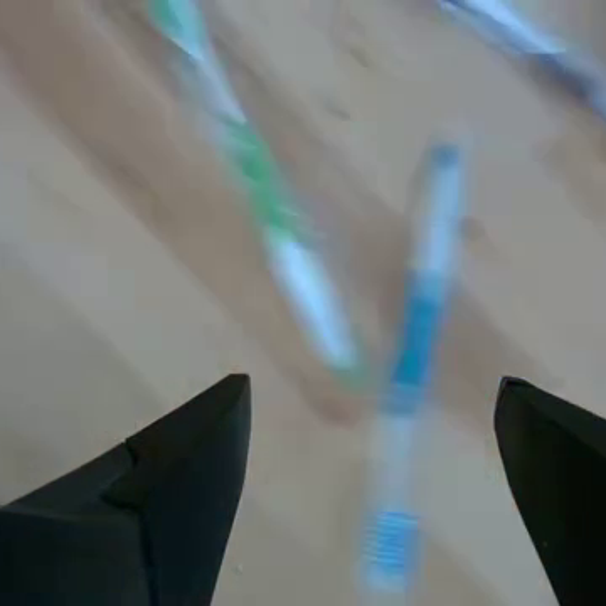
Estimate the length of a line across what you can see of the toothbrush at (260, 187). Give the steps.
Physical size ≈ 1.7 cm
Opposite edges: (244, 195), (282, 177)
Size in the image = √((282 - 244)² + (195 - 177)²) = 42 px
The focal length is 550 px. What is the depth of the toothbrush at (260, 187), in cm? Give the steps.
Depth = focal length × physical size / size in the image = 550 × 1.7 / 42 = 22.3 cm
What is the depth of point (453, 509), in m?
0.226
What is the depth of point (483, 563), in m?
0.226
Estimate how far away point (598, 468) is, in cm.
7.2
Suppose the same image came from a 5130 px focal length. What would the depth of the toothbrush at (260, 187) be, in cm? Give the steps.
Depth = focal length × physical size / size in the image = 5130 × 1.7 / 42 = 207.6 cm
